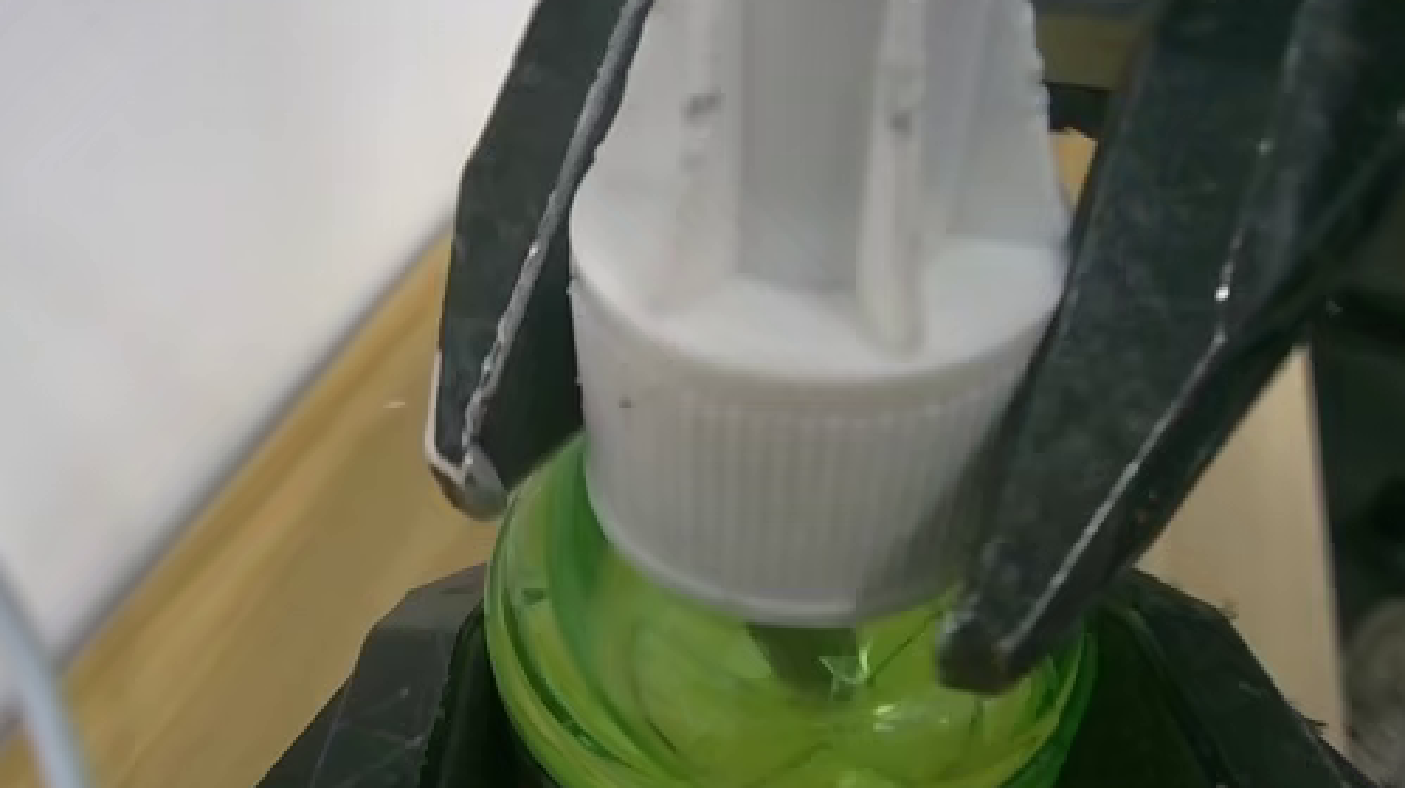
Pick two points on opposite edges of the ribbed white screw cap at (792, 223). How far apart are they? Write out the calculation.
Real size ≈ 2.4 cm
Edges: (572, 223), (1065, 223)
Size in pixels = 1065 - 572 = 493 px
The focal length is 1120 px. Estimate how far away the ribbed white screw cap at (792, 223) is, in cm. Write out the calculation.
Distance = focal length * real size / size in pixels = 1120 * 2.4 / 493 = 5.5 cm
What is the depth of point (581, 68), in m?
0.069
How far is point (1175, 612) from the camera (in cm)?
7.4
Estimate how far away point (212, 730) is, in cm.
25.0
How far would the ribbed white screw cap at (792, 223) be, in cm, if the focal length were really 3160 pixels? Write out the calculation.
Distance = focal length * real size / size in pixels = 3160 * 2.4 / 493 = 15.4 cm
